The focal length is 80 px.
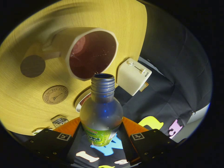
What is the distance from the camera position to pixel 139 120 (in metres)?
0.575

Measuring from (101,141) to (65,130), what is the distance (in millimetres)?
72

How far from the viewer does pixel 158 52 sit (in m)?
0.582

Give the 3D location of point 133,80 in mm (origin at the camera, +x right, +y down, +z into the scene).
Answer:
(108, -18, 367)

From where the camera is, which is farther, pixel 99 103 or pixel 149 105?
pixel 149 105

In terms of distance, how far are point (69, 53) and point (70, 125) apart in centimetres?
11.5

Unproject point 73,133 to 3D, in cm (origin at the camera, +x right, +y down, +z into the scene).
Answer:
(-4.8, 7.5, 7.1)

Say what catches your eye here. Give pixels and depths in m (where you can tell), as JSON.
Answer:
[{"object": "tabletop", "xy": [21, 100]}, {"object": "bottle", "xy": [101, 111], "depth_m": 0.085}, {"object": "cup", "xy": [90, 52]}]

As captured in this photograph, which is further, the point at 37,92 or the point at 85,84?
the point at 85,84

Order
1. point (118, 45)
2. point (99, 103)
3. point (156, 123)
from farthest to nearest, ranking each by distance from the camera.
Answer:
point (156, 123)
point (118, 45)
point (99, 103)

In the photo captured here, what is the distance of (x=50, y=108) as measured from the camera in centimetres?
21.6

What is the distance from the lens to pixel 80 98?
0.293 metres

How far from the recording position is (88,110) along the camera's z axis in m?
0.087

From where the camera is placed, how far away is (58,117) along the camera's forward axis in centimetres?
26.6

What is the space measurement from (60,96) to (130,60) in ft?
1.268

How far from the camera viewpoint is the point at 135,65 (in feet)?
1.240

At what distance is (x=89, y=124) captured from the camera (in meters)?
0.083

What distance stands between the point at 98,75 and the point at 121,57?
11.94 inches
